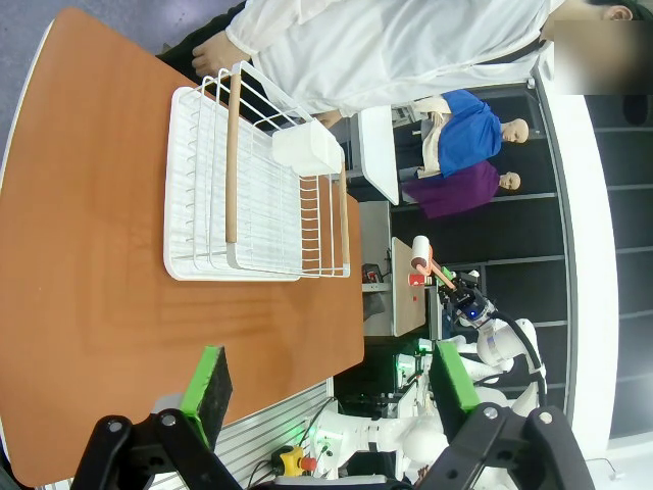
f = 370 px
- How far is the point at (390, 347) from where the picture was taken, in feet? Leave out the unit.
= 6.7
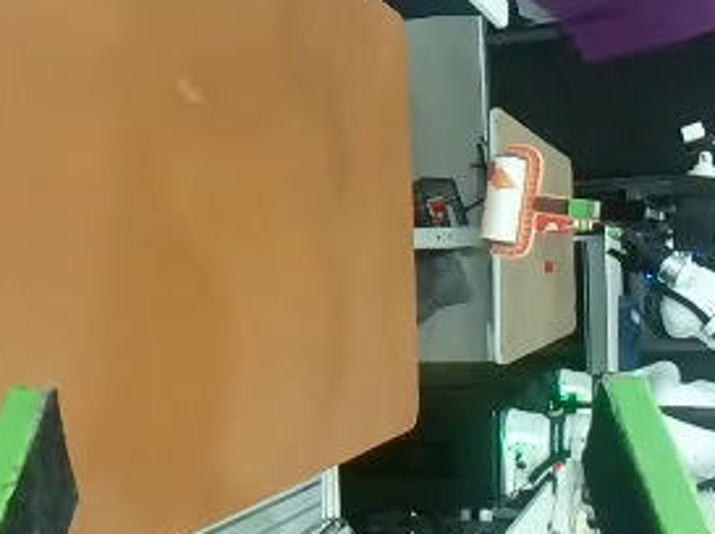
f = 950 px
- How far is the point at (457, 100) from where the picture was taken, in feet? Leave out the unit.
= 7.7
